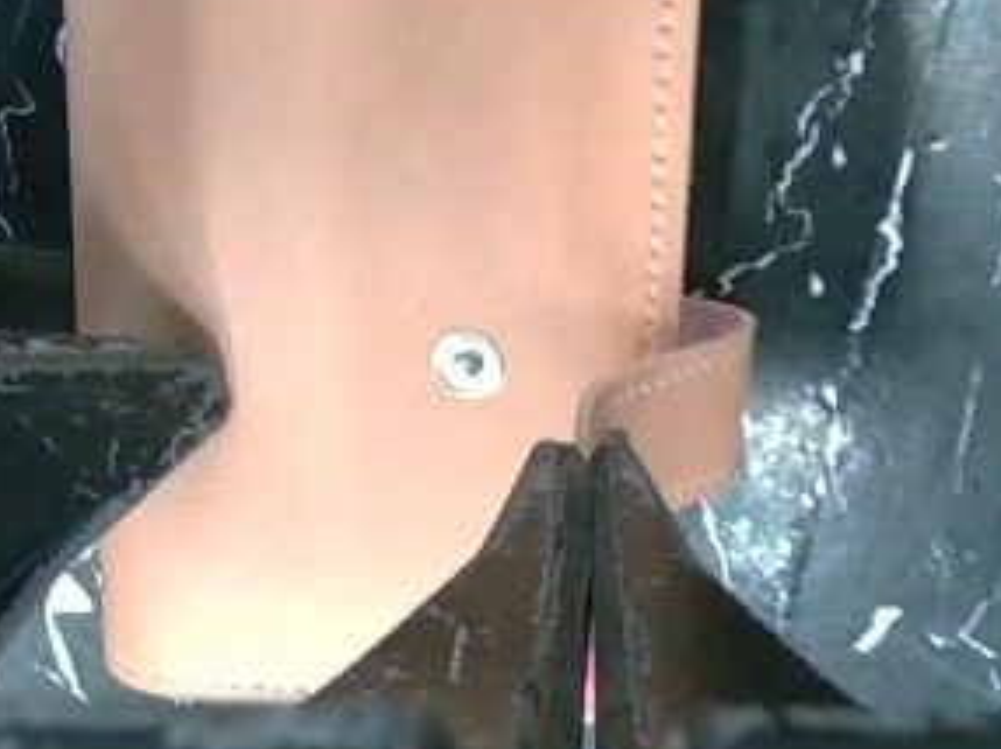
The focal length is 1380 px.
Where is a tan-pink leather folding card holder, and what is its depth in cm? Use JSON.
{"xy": [379, 166], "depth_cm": 16.2}
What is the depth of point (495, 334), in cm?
16.9
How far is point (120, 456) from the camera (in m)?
0.162
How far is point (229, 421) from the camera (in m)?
0.175
